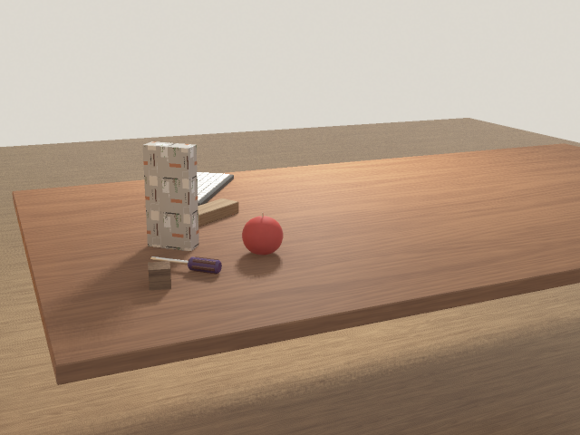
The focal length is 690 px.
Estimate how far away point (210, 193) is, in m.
1.69
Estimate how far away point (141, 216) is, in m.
1.55
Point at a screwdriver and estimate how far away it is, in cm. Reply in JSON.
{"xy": [196, 264], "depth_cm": 121.5}
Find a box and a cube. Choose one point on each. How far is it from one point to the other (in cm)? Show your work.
Box: pixel (171, 195), depth ~ 130.7 cm
Cube: pixel (159, 275), depth ~ 114.0 cm
Gap in the image plane ~ 14.0 cm
Depth gap = 130.7 - 114.0 = 16.7 cm
Distance = sqrt(gap in the image plane**2 + depth gap**2) = sqrt(14.0**2 + 16.7**2) = 21.8 cm
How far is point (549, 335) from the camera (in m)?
2.42
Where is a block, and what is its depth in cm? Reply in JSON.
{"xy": [217, 210], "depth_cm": 151.8}
